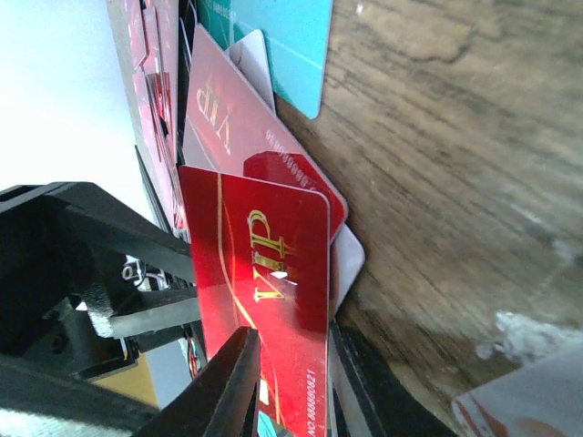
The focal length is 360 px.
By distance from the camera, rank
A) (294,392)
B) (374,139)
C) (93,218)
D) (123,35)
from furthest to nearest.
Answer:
(123,35), (93,218), (294,392), (374,139)

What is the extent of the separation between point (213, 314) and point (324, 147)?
71mm

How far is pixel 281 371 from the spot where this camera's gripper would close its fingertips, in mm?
18

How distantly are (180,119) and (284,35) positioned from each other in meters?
0.093

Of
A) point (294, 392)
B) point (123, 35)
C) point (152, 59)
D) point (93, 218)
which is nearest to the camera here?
point (294, 392)

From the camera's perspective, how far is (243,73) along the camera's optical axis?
10.3 cm

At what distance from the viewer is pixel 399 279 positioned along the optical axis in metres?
0.069

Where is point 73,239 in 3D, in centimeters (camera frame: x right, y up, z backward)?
(-8.3, -0.8, -13.5)

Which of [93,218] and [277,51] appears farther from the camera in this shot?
[93,218]

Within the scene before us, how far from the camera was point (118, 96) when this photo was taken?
0.528 metres

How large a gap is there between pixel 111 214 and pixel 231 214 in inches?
2.34

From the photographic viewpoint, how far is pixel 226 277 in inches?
4.28

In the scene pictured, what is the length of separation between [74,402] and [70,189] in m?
0.089

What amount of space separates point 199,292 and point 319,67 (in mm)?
82

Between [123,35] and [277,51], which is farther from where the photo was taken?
[123,35]

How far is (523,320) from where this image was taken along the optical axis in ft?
0.156

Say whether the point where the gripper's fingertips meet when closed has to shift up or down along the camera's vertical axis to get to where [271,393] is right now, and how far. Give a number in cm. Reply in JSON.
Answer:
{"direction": "down", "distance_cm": 2.3}

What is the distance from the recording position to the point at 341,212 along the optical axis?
0.251 feet

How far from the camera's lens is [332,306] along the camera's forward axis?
0.091 metres

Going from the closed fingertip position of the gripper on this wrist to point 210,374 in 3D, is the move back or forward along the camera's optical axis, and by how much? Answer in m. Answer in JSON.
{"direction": "back", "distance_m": 0.029}

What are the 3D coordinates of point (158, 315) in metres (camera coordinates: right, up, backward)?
(-0.053, -0.039, -0.142)

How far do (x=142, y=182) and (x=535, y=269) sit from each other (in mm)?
660

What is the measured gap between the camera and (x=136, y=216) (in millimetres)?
134

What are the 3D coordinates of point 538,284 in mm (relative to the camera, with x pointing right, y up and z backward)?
(32, -8, -44)

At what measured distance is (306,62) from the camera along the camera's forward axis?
7.7 cm

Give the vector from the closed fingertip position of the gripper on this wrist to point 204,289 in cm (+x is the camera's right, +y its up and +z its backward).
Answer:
(-3.0, 1.1, -2.2)

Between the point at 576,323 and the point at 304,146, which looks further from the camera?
the point at 304,146
